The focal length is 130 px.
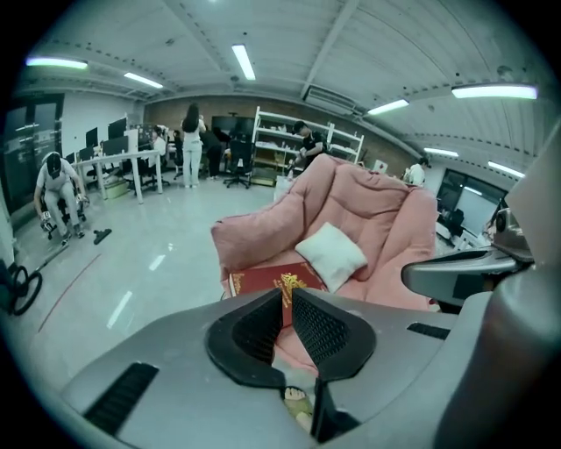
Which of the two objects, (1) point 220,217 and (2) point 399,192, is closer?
(2) point 399,192

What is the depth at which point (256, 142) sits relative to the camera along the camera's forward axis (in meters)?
3.104

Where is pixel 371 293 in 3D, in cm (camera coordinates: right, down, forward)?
(28.1, 22.2, 35.2)

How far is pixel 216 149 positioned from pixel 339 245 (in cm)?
327.1

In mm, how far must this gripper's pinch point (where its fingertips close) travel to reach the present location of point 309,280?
326

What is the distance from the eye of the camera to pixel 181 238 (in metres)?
1.061

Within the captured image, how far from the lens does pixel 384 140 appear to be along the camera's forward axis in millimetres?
3468

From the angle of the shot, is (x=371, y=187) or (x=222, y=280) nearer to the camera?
(x=222, y=280)

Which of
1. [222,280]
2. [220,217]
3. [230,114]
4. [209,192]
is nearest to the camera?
[222,280]

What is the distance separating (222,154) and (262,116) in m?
1.481

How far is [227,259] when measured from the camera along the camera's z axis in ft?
1.153

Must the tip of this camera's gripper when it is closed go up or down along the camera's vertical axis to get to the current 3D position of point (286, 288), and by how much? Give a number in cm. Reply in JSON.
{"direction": "down", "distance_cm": 12.1}

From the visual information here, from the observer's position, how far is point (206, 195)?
2.069 m

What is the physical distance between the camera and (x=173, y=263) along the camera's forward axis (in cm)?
81.7

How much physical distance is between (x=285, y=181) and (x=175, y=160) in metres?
2.770

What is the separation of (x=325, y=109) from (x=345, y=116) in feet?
2.118

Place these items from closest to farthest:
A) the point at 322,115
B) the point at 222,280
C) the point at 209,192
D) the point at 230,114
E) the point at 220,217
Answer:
the point at 222,280
the point at 220,217
the point at 209,192
the point at 230,114
the point at 322,115

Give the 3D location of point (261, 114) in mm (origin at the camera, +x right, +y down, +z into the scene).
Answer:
(-557, -2792, 2778)

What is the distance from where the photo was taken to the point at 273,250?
1.503 feet

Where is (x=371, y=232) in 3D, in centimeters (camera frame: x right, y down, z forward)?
(37.9, 3.7, 51.4)

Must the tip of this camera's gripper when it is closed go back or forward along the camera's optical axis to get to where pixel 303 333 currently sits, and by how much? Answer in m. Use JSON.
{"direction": "back", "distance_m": 0.024}

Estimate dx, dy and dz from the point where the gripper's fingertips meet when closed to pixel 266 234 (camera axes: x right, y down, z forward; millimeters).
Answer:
(-61, -21, 308)

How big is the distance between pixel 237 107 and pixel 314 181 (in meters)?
4.040

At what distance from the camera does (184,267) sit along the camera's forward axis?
0.818 meters

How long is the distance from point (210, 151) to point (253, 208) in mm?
1915

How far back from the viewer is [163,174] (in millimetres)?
2677

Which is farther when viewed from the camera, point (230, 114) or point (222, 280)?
point (230, 114)
